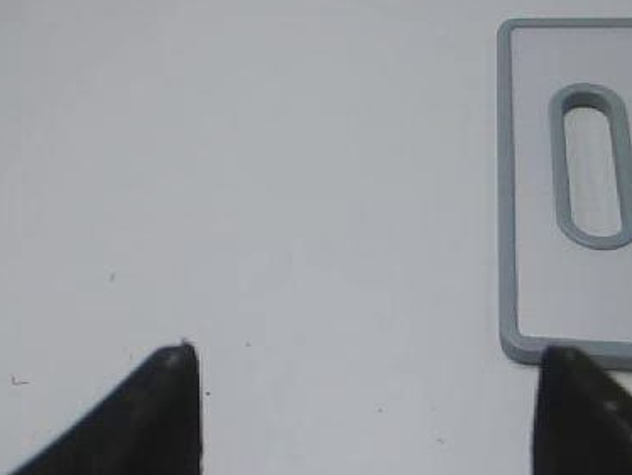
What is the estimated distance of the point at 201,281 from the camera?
1.371 ft

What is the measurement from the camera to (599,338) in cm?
36.5

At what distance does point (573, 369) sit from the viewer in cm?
11.3

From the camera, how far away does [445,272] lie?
1.316 feet

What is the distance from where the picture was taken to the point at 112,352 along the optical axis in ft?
1.312

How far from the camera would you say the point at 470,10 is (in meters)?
0.516

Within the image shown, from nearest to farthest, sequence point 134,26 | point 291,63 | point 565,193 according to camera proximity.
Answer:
point 565,193 → point 291,63 → point 134,26

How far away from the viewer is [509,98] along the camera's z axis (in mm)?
461

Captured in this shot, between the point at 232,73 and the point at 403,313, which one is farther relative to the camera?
the point at 232,73

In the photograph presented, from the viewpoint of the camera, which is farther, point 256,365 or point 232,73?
point 232,73

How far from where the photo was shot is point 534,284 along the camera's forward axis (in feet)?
1.266

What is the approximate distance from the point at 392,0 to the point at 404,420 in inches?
11.40

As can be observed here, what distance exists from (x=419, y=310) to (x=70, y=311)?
172 mm

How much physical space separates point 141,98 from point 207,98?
42 millimetres

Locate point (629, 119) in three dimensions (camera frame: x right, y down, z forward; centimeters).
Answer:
(16.9, -6.4, 43.9)

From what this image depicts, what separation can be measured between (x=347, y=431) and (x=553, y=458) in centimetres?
25.0

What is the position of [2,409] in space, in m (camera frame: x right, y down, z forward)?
(-0.142, 0.077, 0.391)

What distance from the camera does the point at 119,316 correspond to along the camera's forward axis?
1.352ft

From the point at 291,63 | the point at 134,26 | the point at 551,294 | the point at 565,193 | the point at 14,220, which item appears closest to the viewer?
the point at 551,294

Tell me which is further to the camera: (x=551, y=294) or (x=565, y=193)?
(x=565, y=193)

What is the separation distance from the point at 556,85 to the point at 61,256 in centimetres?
28.6

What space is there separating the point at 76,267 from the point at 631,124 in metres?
0.301

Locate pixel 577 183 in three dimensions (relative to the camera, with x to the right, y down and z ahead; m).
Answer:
(0.135, -0.028, 0.422)
